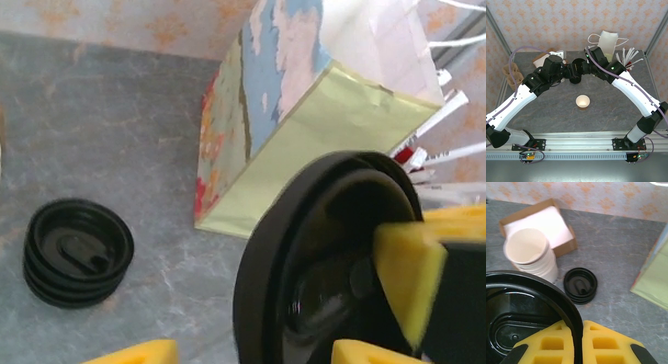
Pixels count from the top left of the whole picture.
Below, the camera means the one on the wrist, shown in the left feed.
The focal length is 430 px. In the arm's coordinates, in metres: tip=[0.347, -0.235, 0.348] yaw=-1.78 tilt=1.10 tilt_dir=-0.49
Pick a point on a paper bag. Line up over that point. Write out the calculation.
Paper bag: pixel (320, 79)
Spot straight below the gripper: (255, 359)
Error right in the picture ≈ 0.093 m
Error up in the picture ≈ 0.214 m
Picture right, in the arm's axes = (cos(yaw), sin(yaw)) = (cos(-1.78), sin(-1.78)) = (-0.208, -0.978)
Picture up, in the arm's axes = (-sin(yaw), cos(yaw)) = (0.978, -0.208)
Move = error right × picture right + error up × picture up = 0.093 × (-0.208, -0.978) + 0.214 × (0.978, -0.208) = (0.190, -0.135) m
New position = tip + move = (0.347, -0.235) + (0.190, -0.135) = (0.537, -0.370) m
Length of the move = √(0.190² + (-0.135)²) = 0.233 m
Lined up before the move (within 0.02 m)? 0.233 ≥ 0.02, so no
